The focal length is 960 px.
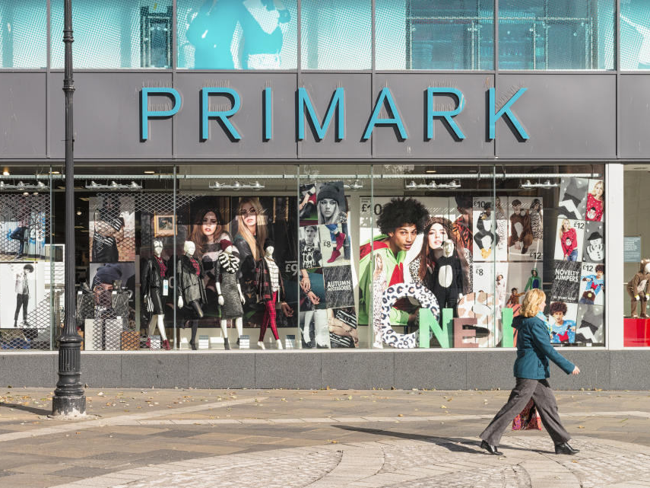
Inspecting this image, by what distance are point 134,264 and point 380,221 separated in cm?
428

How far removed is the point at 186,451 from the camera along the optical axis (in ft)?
32.2

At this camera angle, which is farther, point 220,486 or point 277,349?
point 277,349

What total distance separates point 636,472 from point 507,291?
779 cm

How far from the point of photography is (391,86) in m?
16.1

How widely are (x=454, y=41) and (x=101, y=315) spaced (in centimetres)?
762

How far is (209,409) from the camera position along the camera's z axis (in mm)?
13443

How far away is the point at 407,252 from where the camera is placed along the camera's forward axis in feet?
54.3

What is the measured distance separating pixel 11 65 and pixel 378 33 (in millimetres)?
6203

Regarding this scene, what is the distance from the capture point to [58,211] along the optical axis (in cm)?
1623

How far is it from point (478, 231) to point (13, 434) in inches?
344

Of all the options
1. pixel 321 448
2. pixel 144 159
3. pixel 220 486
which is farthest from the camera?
pixel 144 159

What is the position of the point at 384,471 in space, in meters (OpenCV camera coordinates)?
(0.55, 2.09, 8.79)

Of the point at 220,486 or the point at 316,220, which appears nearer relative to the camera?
the point at 220,486

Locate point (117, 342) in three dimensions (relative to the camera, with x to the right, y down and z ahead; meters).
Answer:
(-3.54, 1.67, 16.29)

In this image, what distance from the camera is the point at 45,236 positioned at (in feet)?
53.6

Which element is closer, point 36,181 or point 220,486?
point 220,486

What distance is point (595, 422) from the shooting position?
486 inches

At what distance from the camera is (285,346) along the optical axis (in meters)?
16.4

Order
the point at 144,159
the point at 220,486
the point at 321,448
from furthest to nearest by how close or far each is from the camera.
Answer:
the point at 144,159, the point at 321,448, the point at 220,486

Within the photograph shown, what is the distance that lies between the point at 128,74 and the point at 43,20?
172 centimetres

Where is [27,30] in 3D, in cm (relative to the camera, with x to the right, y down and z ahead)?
(-502, -359, 1613)

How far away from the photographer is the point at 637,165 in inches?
644
